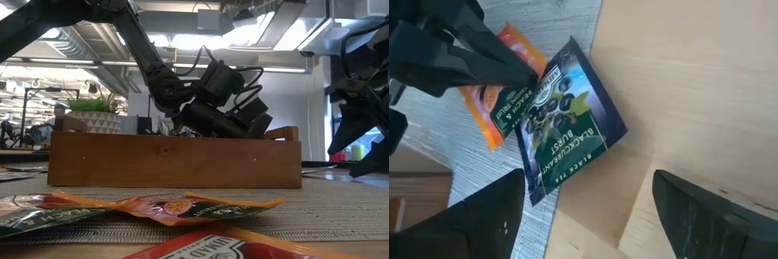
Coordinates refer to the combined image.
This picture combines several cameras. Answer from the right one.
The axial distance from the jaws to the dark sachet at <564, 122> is 29 millimeters.
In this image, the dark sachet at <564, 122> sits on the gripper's left.
